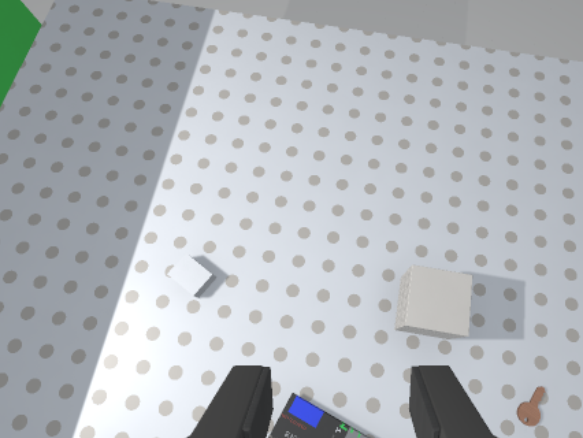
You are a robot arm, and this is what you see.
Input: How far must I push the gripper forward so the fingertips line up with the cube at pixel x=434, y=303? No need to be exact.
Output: about 7 inches
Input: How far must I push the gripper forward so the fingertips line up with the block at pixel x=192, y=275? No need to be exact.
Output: about 9 inches
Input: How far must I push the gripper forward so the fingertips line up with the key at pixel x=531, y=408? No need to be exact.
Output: about 7 inches
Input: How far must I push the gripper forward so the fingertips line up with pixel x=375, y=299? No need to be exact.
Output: about 9 inches
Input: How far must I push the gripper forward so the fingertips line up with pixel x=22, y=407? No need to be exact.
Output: about 7 inches
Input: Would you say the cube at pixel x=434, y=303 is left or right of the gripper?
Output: right
